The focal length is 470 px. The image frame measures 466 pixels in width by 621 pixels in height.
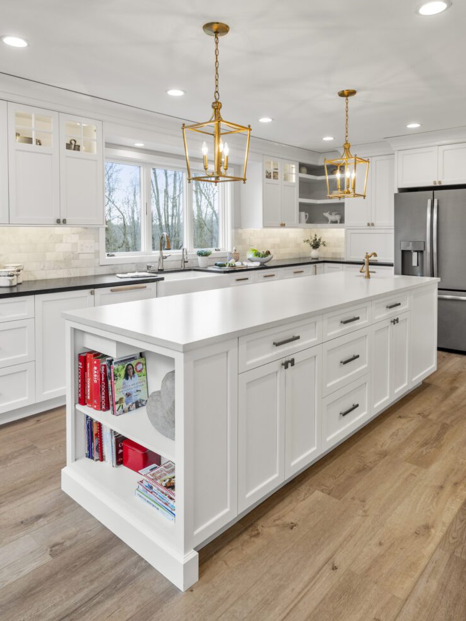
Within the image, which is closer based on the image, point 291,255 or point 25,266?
point 25,266

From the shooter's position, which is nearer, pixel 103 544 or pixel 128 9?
pixel 103 544

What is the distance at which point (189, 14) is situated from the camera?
2488mm

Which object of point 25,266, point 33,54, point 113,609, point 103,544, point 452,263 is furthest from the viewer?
point 452,263

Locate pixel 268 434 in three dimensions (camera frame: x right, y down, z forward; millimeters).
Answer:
(161, 560, 2118)

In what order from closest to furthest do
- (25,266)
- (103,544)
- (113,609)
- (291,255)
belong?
(113,609) → (103,544) → (25,266) → (291,255)

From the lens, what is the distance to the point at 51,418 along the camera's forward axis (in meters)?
3.38

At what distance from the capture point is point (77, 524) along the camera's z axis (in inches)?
83.4

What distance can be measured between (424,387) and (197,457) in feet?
9.32

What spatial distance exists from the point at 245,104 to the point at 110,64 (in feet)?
4.40

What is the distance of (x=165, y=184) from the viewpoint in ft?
17.7

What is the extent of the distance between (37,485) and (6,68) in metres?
2.74

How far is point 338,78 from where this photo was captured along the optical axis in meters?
3.47

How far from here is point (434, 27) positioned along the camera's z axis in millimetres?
2663

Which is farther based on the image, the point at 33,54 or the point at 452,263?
the point at 452,263

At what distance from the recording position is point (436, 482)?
8.14 feet

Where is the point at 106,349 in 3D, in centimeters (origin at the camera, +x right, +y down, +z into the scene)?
(-56, 17, 207)

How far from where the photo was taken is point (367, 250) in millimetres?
6245

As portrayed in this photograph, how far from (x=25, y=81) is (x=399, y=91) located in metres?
2.89

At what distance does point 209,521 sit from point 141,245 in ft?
12.4

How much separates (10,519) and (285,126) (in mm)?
4314

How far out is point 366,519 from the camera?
7.09 feet

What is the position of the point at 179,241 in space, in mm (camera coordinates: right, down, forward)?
(-634, -819, 5606)
